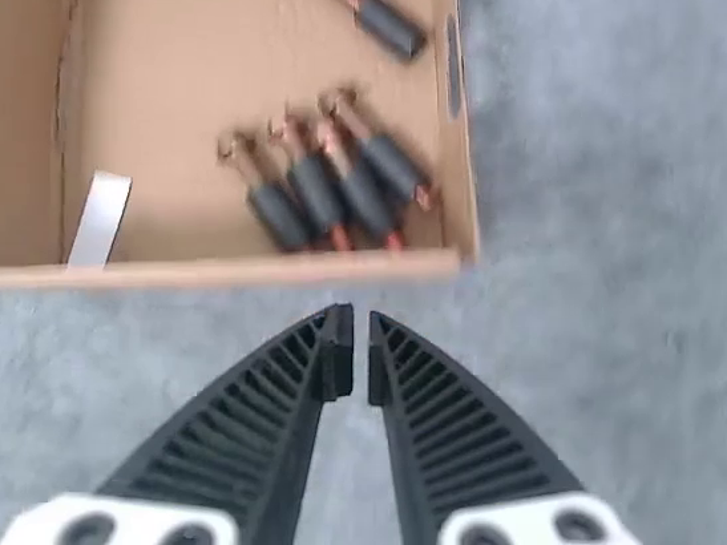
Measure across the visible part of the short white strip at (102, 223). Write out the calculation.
Physical size ~ 1.8 cm
Edges: (81, 217), (118, 228)
Apparent size = sqrt((118 - 81)**2 + (228 - 217)**2) = 39 px
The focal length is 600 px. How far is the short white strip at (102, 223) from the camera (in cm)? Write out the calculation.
Distance = focal length * physical size / apparent size = 600 * 1.8 / 39 = 27.7 cm
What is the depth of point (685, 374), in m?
0.272
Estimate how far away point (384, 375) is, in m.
0.115
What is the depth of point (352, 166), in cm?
27.3
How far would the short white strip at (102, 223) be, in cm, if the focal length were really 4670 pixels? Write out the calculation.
Distance = focal length * physical size / apparent size = 4670 * 1.8 / 39 = 215.5 cm
